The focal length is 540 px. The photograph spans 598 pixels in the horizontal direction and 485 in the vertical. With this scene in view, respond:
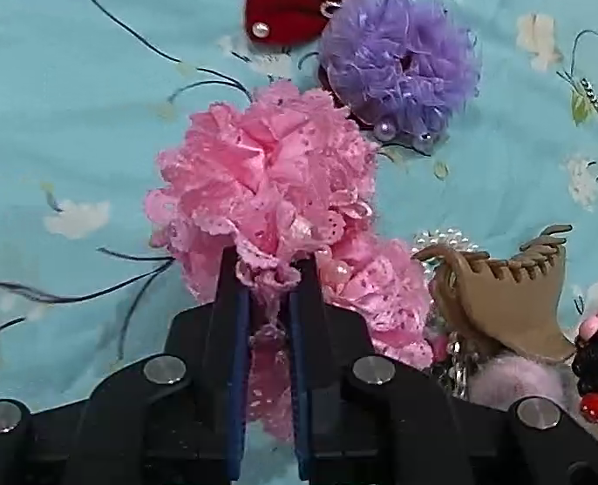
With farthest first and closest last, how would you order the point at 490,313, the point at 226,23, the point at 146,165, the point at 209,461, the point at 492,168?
the point at 492,168 > the point at 226,23 > the point at 146,165 > the point at 490,313 > the point at 209,461

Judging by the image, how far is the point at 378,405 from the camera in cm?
7.9

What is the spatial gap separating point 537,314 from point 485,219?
73 millimetres

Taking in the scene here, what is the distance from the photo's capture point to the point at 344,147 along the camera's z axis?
14.2 cm

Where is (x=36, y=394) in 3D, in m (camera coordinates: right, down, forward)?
(-0.095, 0.061, 0.179)

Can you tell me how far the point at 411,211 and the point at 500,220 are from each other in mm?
56

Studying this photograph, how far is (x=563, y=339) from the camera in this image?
220mm

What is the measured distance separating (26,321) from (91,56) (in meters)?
0.13

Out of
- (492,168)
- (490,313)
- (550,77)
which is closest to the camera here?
(490,313)

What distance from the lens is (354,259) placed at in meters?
0.14

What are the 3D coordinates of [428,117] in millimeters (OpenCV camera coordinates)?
(64, -60, 254)

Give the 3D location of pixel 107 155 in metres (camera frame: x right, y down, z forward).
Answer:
(-0.084, -0.036, 0.224)

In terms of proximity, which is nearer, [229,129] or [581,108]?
[229,129]

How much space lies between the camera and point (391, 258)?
0.467 ft

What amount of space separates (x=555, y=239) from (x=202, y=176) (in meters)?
0.20

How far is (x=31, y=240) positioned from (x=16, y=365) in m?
0.05

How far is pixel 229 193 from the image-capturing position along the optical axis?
0.12 m

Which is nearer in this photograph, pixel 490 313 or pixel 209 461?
pixel 209 461

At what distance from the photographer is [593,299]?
0.890ft

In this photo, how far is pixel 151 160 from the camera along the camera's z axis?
23.0 centimetres

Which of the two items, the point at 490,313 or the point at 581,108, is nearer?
the point at 490,313

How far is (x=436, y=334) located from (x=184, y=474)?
144 mm

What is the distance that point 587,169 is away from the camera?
0.32 metres
